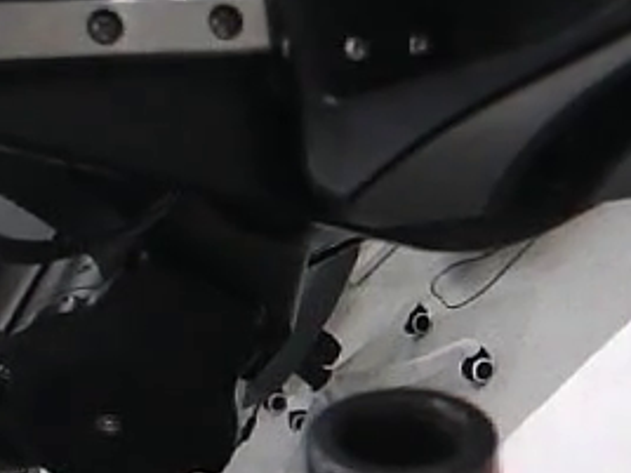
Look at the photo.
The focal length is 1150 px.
distance from camera to the point at (135, 125)?

0.15 meters.

Tell me the distance from the camera to the point at (45, 116).

0.15 meters.

Depth estimate for the point at (545, 389), please.

2.11 meters.

